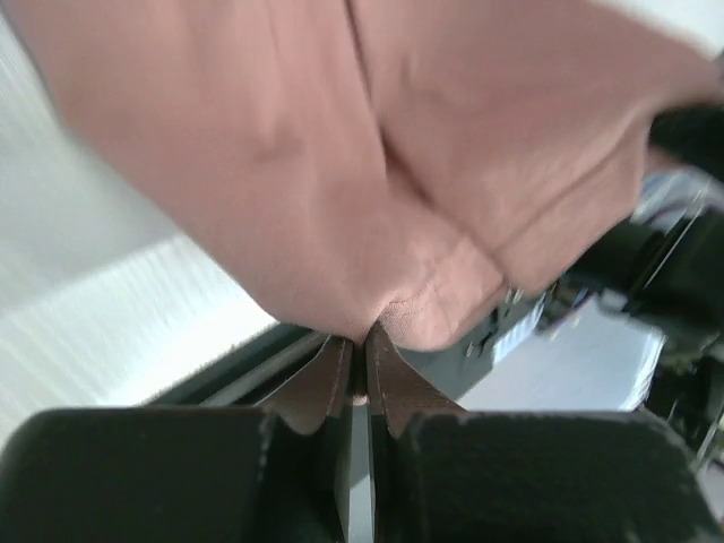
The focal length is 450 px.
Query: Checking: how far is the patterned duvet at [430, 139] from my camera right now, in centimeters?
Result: I can't spot any patterned duvet.
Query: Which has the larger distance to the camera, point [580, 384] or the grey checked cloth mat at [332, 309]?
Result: The camera can't see the grey checked cloth mat from here.
Query: At which pixel can you see the pink cloth, and how far away, in centimeters?
Result: [339, 194], 18.6 cm
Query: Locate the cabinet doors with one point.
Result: I can't see the cabinet doors here.
